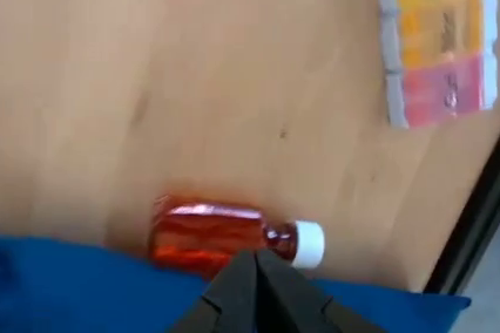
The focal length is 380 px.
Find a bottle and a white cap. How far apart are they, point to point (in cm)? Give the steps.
Bottle: at (205, 230), depth ≈ 22.5 cm
White cap: at (310, 247), depth ≈ 23.2 cm
Gap across the image ≈ 6.5 cm
Depth gap = 23.2 − 22.5 = 0.7 cm
Straight-line distance = √(gap across the image² + depth gap²) = √(6.5² + 0.7²) = 6.5 cm
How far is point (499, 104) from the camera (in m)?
0.25
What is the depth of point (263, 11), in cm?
21.5
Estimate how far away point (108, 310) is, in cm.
18.0
